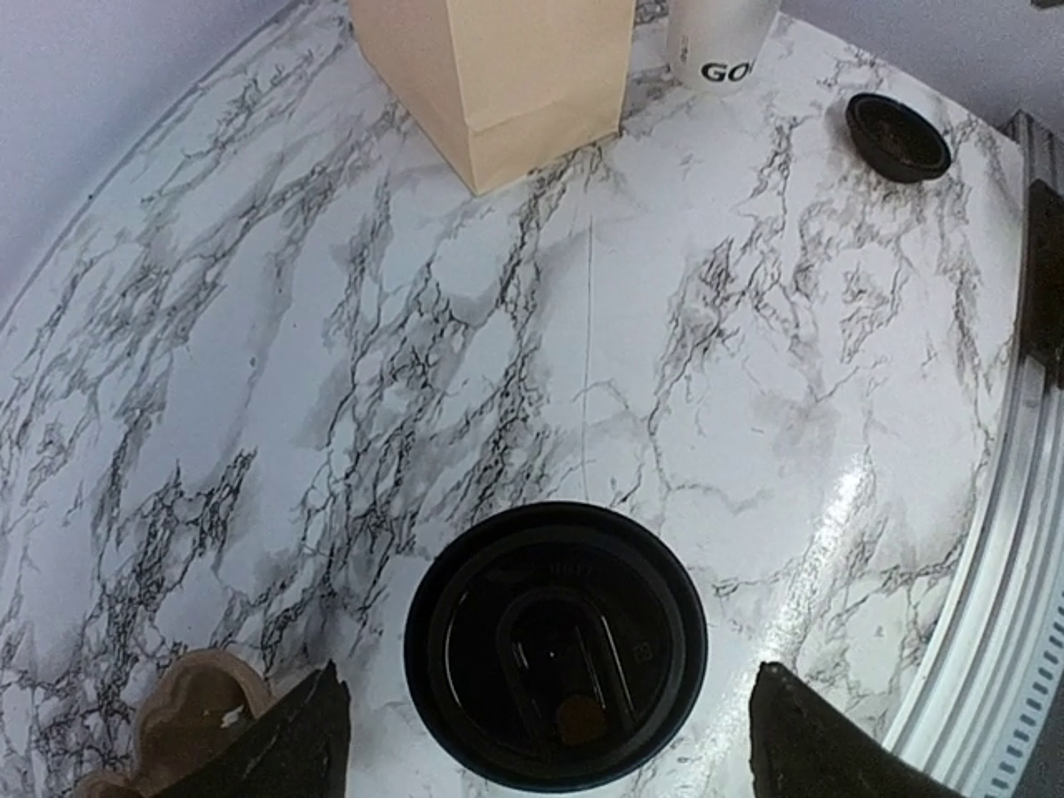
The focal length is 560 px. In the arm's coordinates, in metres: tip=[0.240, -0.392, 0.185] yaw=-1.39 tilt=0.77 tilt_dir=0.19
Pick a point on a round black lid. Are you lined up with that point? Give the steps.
Round black lid: at (556, 624)
Going straight down, the gripper lands at: (550, 669)
Offset right in the image: about 0.001 m
Offset up in the image: about 0.013 m
Image right, in the arm's axes = (cos(yaw), sin(yaw)) = (cos(-1.39), sin(-1.39)) = (0.180, -0.984)
Image up, in the arm's axes = (-sin(yaw), cos(yaw)) = (0.984, 0.180)
Move = offset right * image right + offset up * image up = 0.001 * (0.180, -0.984) + 0.013 * (0.984, 0.180) = (0.013, 0.001) m
New position = tip + move = (0.240, -0.392) + (0.013, 0.001) = (0.253, -0.391) m
Distance to move = sqrt(0.013^2 + 0.001^2) = 0.013 m
Lined up (within 0.02 m)? 0.013 < 0.02, so yes
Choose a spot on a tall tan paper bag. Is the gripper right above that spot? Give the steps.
Tall tan paper bag: at (511, 83)
Going straight down, the gripper lands at: (550, 669)
Offset right in the image: about -0.016 m
Offset up in the image: about 0.271 m
Image right, in the arm's axes = (cos(yaw), sin(yaw)) = (cos(-1.39), sin(-1.39)) = (0.180, -0.984)
Image up, in the arm's axes = (-sin(yaw), cos(yaw)) = (0.984, 0.180)
Move = offset right * image right + offset up * image up = -0.016 * (0.180, -0.984) + 0.271 * (0.984, 0.180) = (0.264, 0.065) m
New position = tip + move = (0.240, -0.392) + (0.264, 0.065) = (0.504, -0.327) m
Distance to move = sqrt(0.264^2 + 0.065^2) = 0.272 m
Lined up (within 0.02 m)? 0.272 >= 0.02, so no
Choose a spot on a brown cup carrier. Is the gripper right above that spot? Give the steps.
Brown cup carrier: at (205, 702)
Going straight down, the gripper lands at: (550, 669)
Offset right in the image: about -0.176 m
Offset up in the image: about -0.044 m
Image right, in the arm's axes = (cos(yaw), sin(yaw)) = (cos(-1.39), sin(-1.39)) = (0.180, -0.984)
Image up, in the arm's axes = (-sin(yaw), cos(yaw)) = (0.984, 0.180)
Move = offset right * image right + offset up * image up = -0.176 * (0.180, -0.984) + (-0.044) * (0.984, 0.180) = (-0.075, 0.165) m
New position = tip + move = (0.240, -0.392) + (-0.075, 0.165) = (0.165, -0.227) m
Distance to move = sqrt((-0.075)^2 + 0.165^2) = 0.181 m
Lined up (within 0.02 m)? 0.181 >= 0.02, so no
